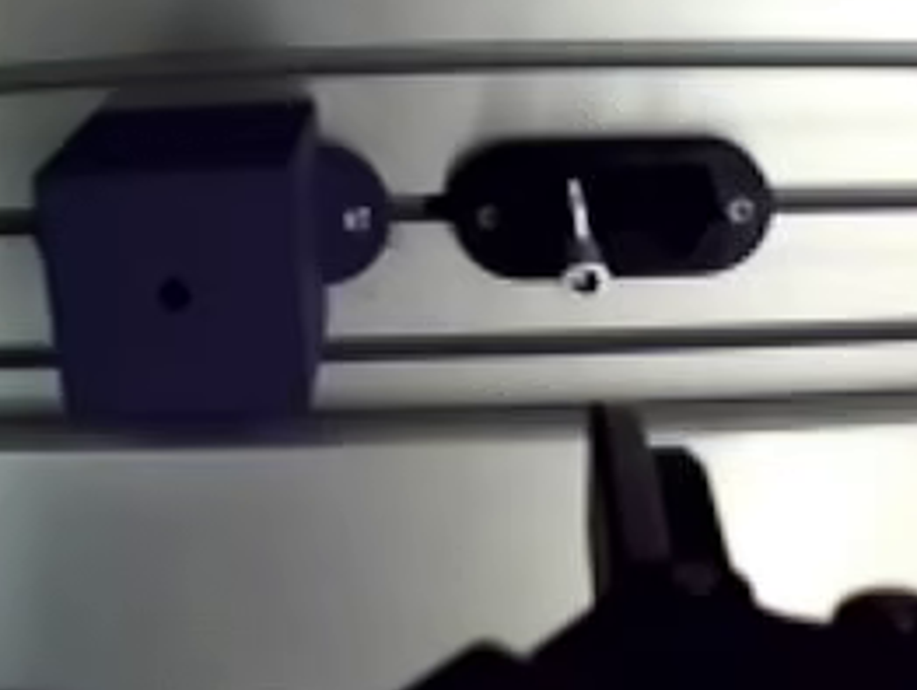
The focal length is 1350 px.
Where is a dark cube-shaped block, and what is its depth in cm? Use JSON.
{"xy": [180, 183], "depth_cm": 36.2}
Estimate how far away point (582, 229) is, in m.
0.409
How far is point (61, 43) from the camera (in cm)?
41.3
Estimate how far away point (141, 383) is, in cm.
38.3
